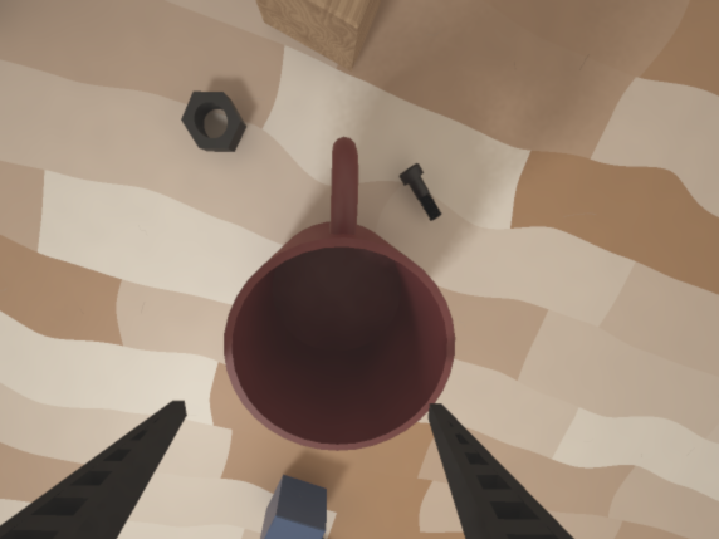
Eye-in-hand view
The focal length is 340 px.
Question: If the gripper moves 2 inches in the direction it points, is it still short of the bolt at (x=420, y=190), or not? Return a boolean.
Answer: True

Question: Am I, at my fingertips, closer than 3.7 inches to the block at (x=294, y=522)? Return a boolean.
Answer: False

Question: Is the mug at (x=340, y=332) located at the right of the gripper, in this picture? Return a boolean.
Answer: True

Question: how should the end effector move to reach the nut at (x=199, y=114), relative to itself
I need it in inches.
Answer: 2 left; 4 up; 4 forward

